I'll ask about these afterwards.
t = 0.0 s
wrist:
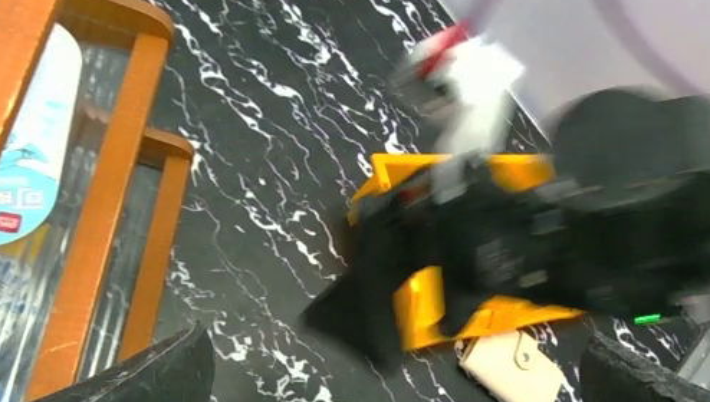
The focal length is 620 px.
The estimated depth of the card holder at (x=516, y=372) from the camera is 61.2 centimetres.
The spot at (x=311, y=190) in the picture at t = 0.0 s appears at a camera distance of 64.0 centimetres.
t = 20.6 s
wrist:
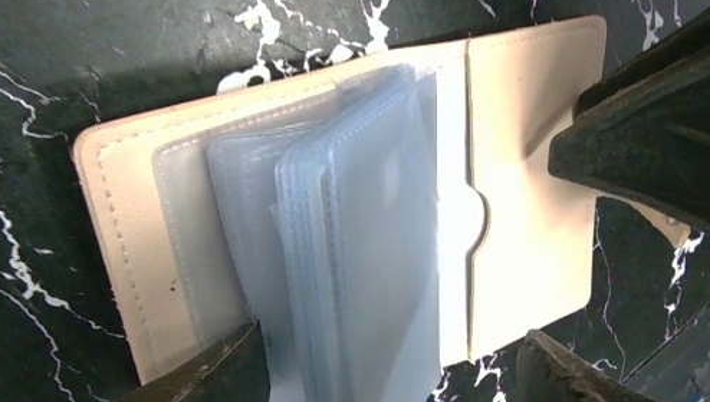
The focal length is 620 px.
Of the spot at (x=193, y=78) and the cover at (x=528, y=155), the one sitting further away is the cover at (x=528, y=155).
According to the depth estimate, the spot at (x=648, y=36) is 20.7 centimetres from the camera.
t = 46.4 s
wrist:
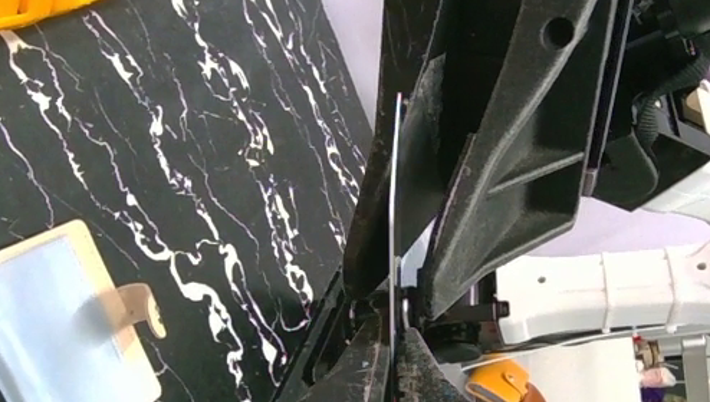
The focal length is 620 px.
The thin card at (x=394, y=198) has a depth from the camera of 15.5 centimetres.
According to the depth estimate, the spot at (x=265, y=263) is 47.2 centimetres from the camera.
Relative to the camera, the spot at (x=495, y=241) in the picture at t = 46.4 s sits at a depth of 17.7 centimetres.
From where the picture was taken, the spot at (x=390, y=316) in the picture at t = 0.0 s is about 31.7 centimetres away.
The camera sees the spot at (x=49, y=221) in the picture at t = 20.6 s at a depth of 13.5 centimetres.
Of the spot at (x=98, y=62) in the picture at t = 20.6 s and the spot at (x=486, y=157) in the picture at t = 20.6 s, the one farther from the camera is the spot at (x=486, y=157) in the picture at t = 20.6 s.
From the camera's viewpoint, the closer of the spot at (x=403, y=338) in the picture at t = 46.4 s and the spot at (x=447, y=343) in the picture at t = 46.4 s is the spot at (x=403, y=338) in the picture at t = 46.4 s.
